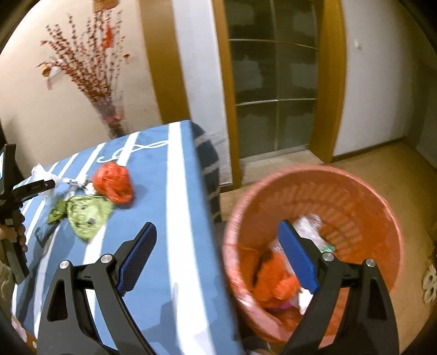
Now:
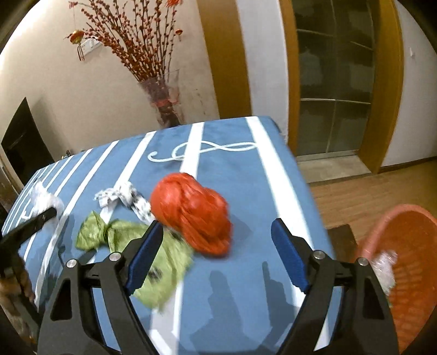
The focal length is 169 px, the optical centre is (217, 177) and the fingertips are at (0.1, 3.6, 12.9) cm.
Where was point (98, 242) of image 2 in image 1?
[61, 214]
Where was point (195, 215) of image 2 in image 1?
[110, 178]
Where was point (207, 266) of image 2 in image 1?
[120, 213]
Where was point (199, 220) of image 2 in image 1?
[112, 181]
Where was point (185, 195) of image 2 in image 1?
[107, 170]
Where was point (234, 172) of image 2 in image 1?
[148, 160]
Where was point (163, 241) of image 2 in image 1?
[97, 202]
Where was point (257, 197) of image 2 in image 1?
[157, 172]
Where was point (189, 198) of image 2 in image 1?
[109, 170]
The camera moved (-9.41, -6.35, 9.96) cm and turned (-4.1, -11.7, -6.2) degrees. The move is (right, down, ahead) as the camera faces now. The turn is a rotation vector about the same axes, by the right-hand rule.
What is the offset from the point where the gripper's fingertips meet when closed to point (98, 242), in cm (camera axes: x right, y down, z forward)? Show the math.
In image 1: (61, 214)
Lens distortion: too large to triangulate
Depth by eye ≈ 17.3 cm
Right of the camera ≈ -16.1 cm
Down from the camera ≈ 8.7 cm
Offset = (right, down, depth) − fingertips = (-16.1, 8.7, 17.3) − (0.1, 3.6, 12.9) = (-16.2, 5.1, 4.4) cm
Between the fingers? no
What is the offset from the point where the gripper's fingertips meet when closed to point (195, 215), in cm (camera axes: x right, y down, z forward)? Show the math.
In image 1: (110, 178)
Lens distortion: significant, but it mostly cancels in the depth
Corrected for the turn = (110, 178) rotated by (4.1, 11.7, 6.2) degrees = (154, 158)
Disparity in y = 158 − 215 = -57 px
Pixels from centre = 158 − 177 = -19 px
Depth = (focal length × move down − pixels from centre × move ahead) / disparity = (169 × (-6.35) − (-19) × 9.96) / (-57) = (-1073.15 − (-189.24)) / (-57) = -883.91 / (-57) = 15.5 cm
Right of the camera = (x − centre x) × depth / focal length = (195 − 217) × 15.5 / 169 = -2.0 cm
Down from the camera = (y − centre y) × depth / focal length = (215 − 177) × 15.5 / 169 = 3.5 cm
Offset = (right, down, depth) − fingertips = (-2.0, 3.5, 15.5) − (0.1, 3.6, 12.9) = (-2.1, -0.1, 2.6) cm
Between the fingers? no
